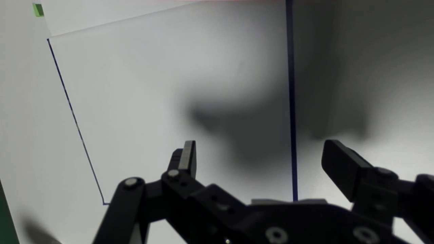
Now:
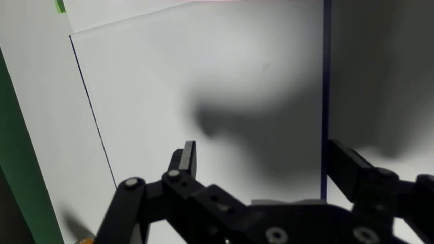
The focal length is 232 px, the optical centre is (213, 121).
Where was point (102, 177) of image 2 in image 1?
[72, 182]
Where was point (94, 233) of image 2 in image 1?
[59, 242]
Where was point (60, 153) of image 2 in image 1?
[26, 158]
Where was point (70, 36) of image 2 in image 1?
[48, 39]
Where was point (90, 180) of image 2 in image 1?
[58, 185]
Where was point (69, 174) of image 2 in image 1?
[34, 180]
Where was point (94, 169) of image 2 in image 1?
[63, 174]
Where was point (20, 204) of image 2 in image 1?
out of view
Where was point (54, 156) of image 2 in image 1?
[18, 161]
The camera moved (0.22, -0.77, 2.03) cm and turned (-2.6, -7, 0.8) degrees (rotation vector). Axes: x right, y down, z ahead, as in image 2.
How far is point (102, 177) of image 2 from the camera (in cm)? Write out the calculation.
Same point in image 1: (72, 182)
Lens distortion: small
With the camera's turn undone = (72, 182) rotated by (2.6, 7, -0.8) degrees = (110, 169)
Parallax in x = 110 − 102 = 8 px, too small to triangulate
Depth ≈ 31.7 cm
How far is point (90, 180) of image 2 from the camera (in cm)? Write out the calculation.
Same point in image 1: (58, 185)
Lens distortion: small
With the camera's turn undone = (58, 185) rotated by (2.6, 7, -0.8) degrees = (98, 172)
Parallax in x = 98 − 90 = 8 px, too small to triangulate
Depth ≈ 33.5 cm
